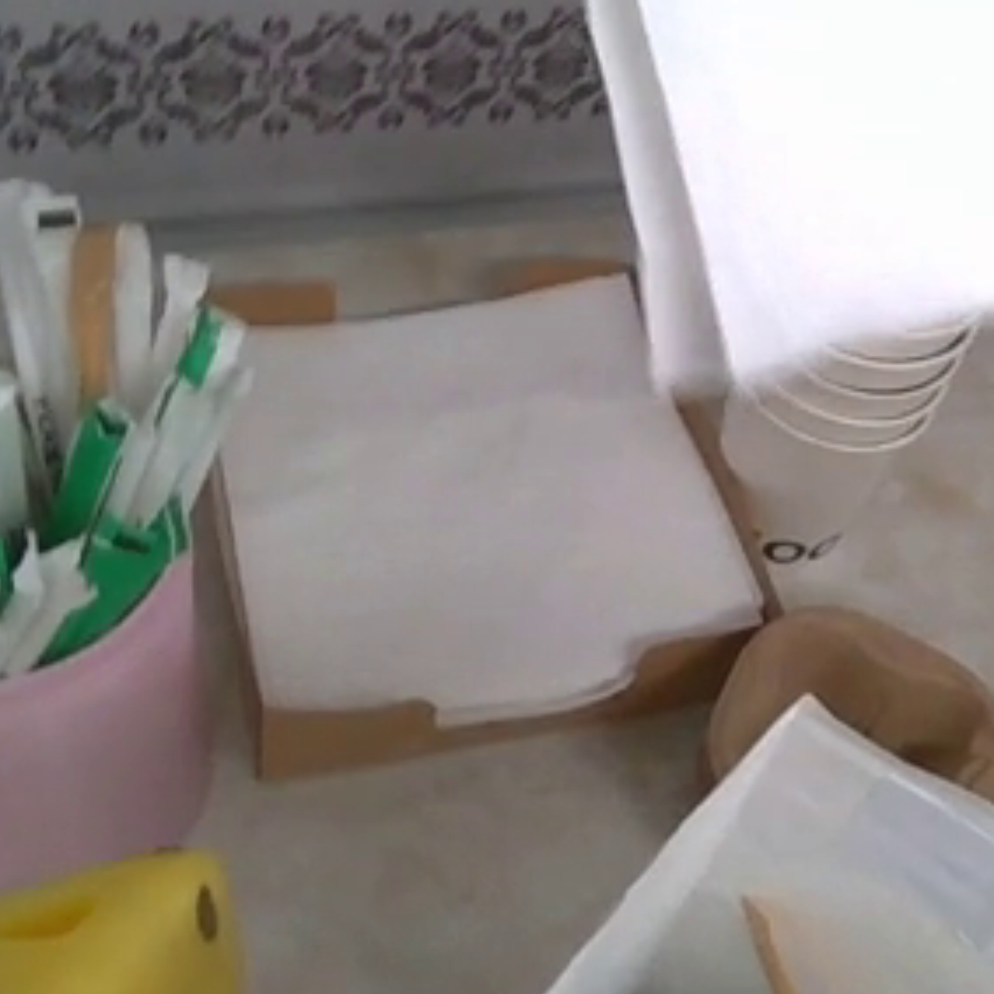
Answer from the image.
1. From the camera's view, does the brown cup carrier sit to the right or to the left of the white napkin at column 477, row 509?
right
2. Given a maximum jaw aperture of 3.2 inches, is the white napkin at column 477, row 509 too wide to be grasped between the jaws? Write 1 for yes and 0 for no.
1
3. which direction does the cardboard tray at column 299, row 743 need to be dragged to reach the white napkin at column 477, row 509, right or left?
right
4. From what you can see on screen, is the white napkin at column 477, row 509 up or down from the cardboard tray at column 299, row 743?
up
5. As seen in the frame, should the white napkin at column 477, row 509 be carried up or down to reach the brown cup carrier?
down
